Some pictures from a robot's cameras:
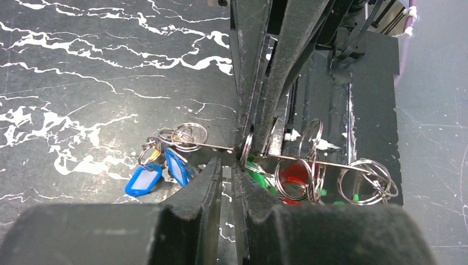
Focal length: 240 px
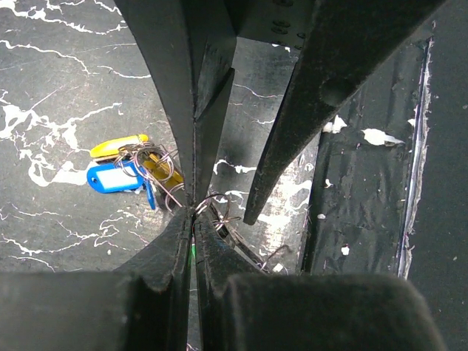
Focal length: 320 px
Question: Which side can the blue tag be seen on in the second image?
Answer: Left.

